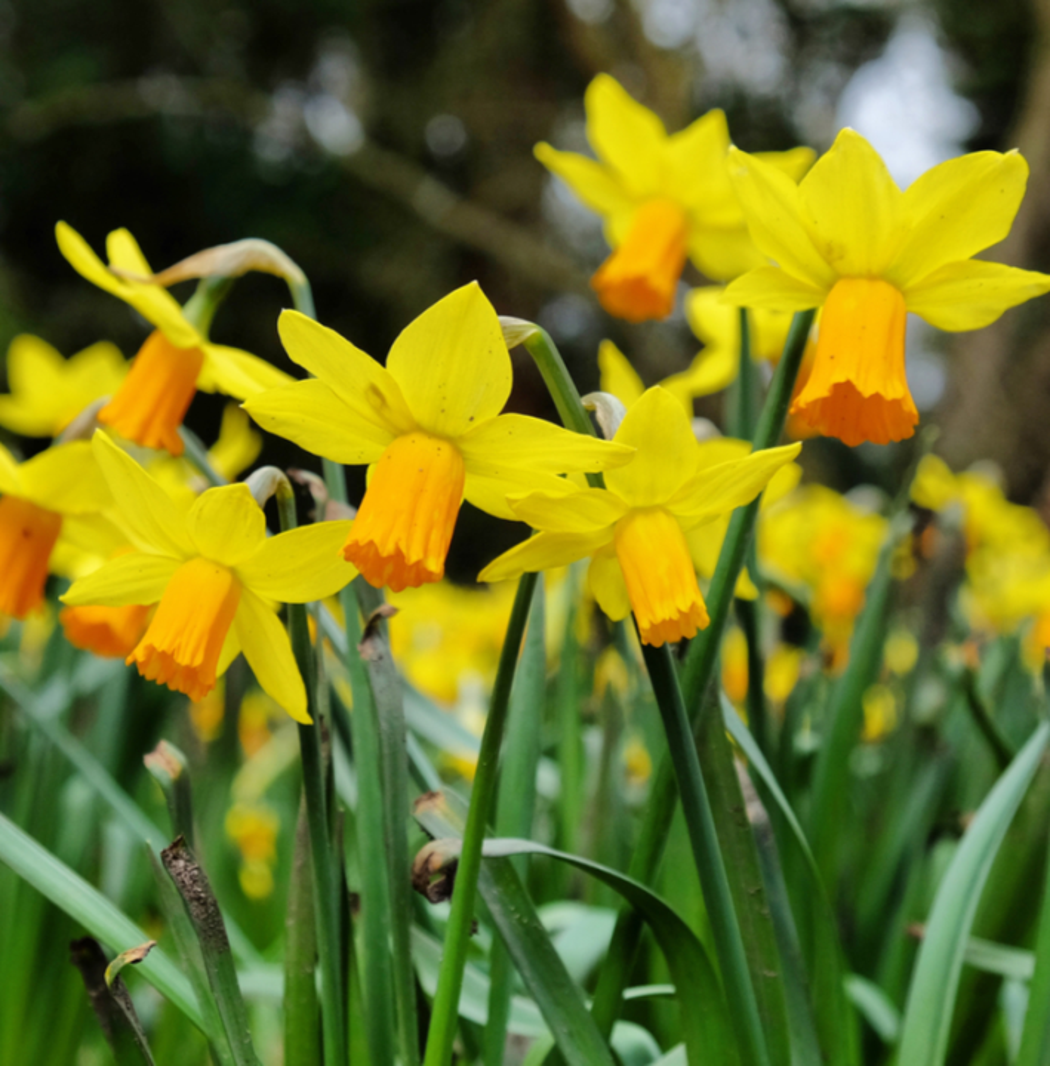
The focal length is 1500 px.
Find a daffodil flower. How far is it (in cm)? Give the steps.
Position in the image: (422, 433)
Edges: (253, 397), (618, 465)
Apparent span = √((618 - 253)² + (465 - 397)²) = 371 px
Real span ≈ 6.2 cm
Depth = focal length × real span / apparent span = 1500 × 6.2 / 371 = 25.1 cm
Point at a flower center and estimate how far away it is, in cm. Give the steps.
Position in the image: (859, 366)
Edges: (853, 444), (865, 279)
Apparent span = √((865 - 853)² + (444 - 279)²) = 165 px
Real span ≈ 2.9 cm
Depth = focal length × real span / apparent span = 1500 × 2.9 / 165 = 26.4 cm
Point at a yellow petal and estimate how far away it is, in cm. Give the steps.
Position in the image: (536, 447)
Edges: (456, 440), (633, 455)
Apparent span = √((633 - 456)² + (455 - 440)²) = 178 px
Real span ≈ 2.9 cm
Depth = focal length × real span / apparent span = 1500 × 2.9 / 178 = 24.4 cm
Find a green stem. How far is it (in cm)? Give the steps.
Position in the image: (695, 684)
Edges: (600, 1022), (807, 311)
Apparent span = √((807 - 600)² + (1022 - 311)²) = 741 px
Real span ≈ 13.5 cm
Depth = focal length × real span / apparent span = 1500 × 13.5 / 741 = 27.3 cm
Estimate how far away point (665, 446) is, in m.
0.250
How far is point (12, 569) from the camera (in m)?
0.338
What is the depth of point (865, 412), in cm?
26.2
